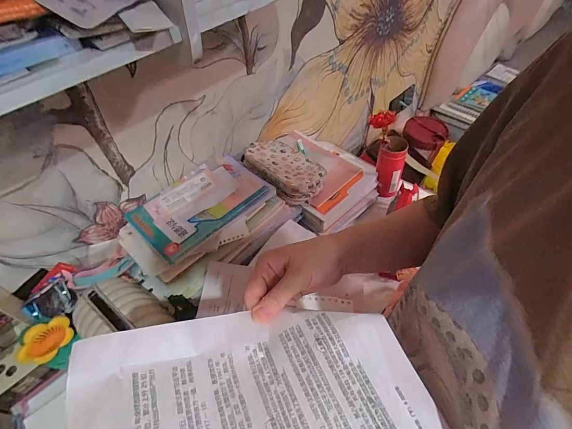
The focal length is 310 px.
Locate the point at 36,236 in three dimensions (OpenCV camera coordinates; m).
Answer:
(-0.466, 0.040, 0.577)

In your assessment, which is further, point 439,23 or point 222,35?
point 439,23

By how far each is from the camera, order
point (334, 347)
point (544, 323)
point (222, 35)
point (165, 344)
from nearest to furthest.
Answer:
1. point (544, 323)
2. point (165, 344)
3. point (334, 347)
4. point (222, 35)

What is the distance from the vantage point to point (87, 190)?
597 mm

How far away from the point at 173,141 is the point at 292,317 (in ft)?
1.690

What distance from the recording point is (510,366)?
0.202 metres

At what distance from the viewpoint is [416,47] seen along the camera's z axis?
1187mm

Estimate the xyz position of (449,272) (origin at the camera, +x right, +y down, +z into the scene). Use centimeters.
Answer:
(14.1, 5.0, 26.7)

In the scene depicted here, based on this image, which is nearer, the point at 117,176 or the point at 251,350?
the point at 251,350

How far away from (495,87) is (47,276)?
6.134 ft

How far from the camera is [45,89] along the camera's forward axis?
1.141 feet

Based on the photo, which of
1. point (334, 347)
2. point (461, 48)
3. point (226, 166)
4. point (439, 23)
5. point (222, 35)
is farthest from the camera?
point (461, 48)

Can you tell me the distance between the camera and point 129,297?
568mm

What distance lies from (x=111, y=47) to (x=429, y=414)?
0.513 m

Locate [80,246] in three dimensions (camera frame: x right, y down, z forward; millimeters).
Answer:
(-429, 67, 647)

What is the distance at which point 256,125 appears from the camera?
80.8 cm

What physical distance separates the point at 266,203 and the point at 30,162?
0.419 m

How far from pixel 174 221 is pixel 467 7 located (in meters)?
1.429

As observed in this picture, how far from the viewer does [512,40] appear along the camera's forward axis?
1609mm

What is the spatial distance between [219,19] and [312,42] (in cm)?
43.1

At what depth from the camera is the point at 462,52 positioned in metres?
1.379

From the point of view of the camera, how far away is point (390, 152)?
0.737 metres

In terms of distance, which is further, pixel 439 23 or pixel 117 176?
pixel 439 23
